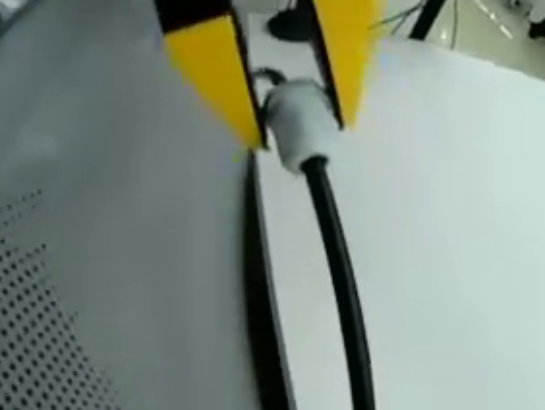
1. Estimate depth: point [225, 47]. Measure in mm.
111 millimeters.
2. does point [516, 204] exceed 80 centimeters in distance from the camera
No.
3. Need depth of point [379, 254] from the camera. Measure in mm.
352 millimeters.
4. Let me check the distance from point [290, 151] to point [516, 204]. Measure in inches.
17.2 inches.
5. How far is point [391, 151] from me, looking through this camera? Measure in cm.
43.9 centimeters.
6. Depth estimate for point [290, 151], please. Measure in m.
0.113 meters.
